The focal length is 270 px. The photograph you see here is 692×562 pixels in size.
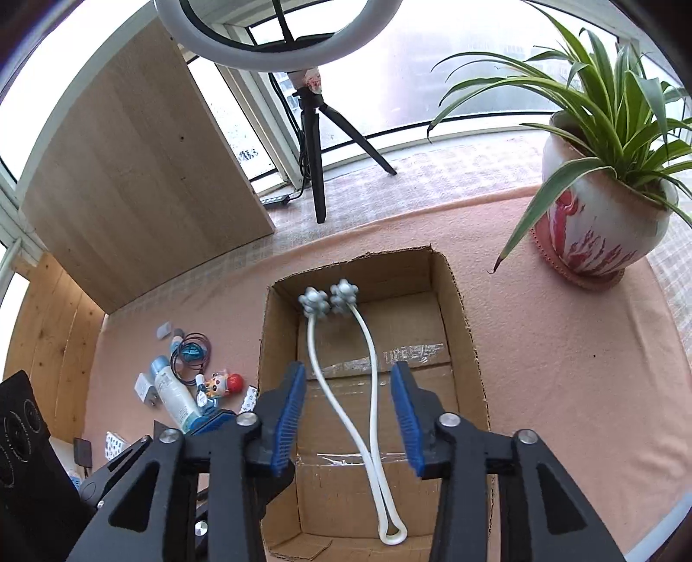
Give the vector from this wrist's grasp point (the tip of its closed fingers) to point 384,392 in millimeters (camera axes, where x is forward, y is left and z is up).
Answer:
(105, -33, -49)

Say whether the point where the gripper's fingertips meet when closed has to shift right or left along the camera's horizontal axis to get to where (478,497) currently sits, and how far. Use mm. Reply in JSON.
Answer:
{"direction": "right", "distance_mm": 30}

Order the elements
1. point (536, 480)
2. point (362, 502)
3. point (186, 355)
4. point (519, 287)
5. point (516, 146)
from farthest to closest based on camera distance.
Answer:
point (516, 146), point (186, 355), point (519, 287), point (362, 502), point (536, 480)

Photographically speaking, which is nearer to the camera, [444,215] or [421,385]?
[421,385]

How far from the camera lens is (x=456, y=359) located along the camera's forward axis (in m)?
0.21

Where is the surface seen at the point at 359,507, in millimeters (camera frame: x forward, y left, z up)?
(184, -11, -185)

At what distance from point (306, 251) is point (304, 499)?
29.6 cm

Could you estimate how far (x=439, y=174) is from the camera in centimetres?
36.5

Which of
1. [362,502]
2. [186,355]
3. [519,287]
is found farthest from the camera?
[186,355]

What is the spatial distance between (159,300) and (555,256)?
638 millimetres

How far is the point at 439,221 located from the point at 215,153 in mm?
315

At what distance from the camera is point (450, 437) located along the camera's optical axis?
0.07 metres

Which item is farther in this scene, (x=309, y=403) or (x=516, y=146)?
(x=516, y=146)

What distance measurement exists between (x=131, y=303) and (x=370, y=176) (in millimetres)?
583

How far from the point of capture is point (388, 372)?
9.57 inches

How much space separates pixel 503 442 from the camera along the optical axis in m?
0.07

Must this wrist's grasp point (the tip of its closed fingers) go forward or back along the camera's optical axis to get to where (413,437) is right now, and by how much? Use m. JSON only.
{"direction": "back", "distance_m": 0.052}

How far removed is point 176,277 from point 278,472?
1.648 ft

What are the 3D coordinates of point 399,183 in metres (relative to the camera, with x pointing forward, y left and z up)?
(0.378, -0.081, 0.180)

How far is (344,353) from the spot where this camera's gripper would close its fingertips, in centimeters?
13.5

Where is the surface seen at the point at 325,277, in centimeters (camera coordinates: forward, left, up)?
(25.5, 2.1, 2.1)

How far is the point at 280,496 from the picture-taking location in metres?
0.18

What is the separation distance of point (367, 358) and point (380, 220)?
18.6cm

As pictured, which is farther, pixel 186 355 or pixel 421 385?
pixel 186 355

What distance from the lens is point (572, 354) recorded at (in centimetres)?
19.0

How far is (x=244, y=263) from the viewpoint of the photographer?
0.39 meters

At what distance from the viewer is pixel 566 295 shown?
0.716 feet
